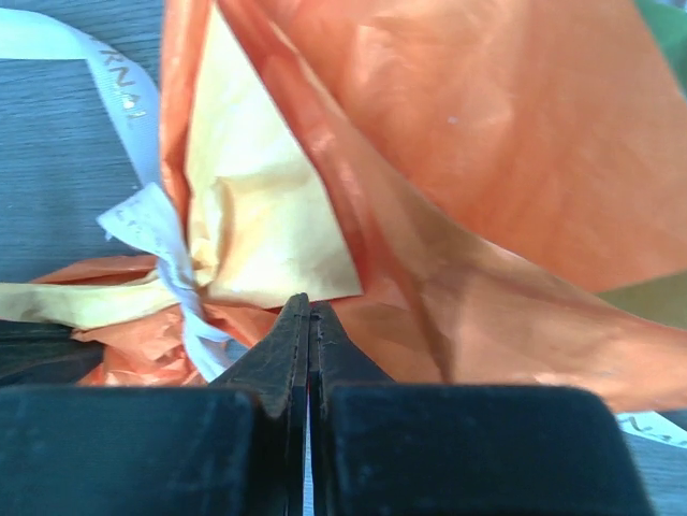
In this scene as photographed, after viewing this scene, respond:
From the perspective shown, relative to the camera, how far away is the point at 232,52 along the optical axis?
0.158m

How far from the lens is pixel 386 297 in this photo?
17.1 cm

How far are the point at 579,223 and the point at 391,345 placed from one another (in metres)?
0.091

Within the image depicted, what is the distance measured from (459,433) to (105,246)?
0.237 metres

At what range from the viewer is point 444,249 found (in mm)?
175

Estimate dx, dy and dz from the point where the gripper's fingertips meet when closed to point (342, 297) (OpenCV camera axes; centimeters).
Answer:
(1.1, -0.3, 1.8)

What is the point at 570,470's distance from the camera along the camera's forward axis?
0.032 metres

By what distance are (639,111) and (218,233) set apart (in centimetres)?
16.3

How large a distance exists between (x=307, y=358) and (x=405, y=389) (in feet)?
0.207

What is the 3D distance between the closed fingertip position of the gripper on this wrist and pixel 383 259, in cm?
3.8

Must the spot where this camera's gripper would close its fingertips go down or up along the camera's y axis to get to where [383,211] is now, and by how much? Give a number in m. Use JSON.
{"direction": "up", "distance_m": 0.034}

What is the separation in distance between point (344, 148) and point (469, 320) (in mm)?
78

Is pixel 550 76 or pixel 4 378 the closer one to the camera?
pixel 4 378

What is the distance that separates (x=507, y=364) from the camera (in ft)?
0.577

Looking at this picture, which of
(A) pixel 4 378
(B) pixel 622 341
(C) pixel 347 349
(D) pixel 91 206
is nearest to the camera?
(C) pixel 347 349

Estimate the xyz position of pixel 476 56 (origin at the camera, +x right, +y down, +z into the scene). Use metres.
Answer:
(0.051, -0.078, 0.182)

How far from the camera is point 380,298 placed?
171 millimetres

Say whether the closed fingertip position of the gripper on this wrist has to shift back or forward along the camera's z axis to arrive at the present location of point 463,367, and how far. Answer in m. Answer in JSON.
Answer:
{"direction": "forward", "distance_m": 0.025}

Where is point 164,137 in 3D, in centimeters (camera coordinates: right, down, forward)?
(-6.6, -4.4, 16.7)

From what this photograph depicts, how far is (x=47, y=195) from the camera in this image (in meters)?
0.232

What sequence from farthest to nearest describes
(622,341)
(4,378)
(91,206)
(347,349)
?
1. (91,206)
2. (622,341)
3. (4,378)
4. (347,349)

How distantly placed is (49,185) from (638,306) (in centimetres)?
27.7

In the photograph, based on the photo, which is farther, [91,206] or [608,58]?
[91,206]

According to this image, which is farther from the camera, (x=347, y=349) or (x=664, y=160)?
(x=664, y=160)

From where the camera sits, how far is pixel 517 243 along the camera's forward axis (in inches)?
7.51

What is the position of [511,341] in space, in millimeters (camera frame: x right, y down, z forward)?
(62, 31, 176)

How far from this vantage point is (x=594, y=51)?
17.8 cm
